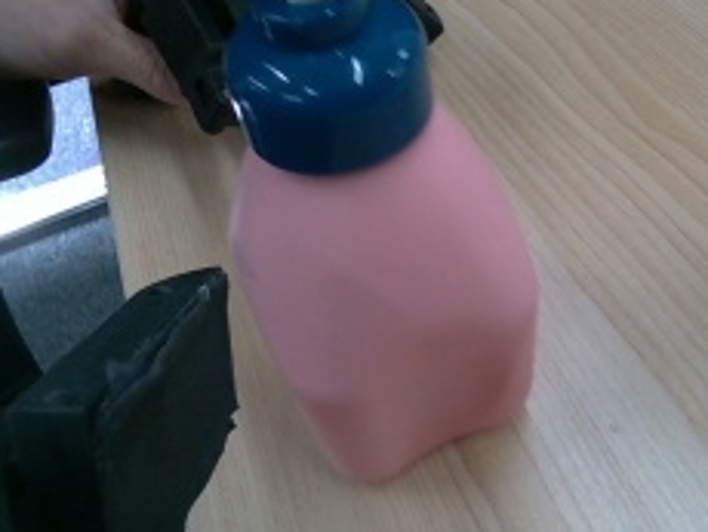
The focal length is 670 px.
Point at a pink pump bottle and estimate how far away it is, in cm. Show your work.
Location: (386, 275)
Edges: (232, 234), (455, 123)
Size in pixels = √((455 - 232)² + (234 - 123)²) = 249 px
Real size ≈ 5.1 cm
Depth = focal length · real size / size in pixels = 670 · 5.1 / 249 = 13.7 cm
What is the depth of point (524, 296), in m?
0.15
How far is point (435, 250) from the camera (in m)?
0.14
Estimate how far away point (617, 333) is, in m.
0.23
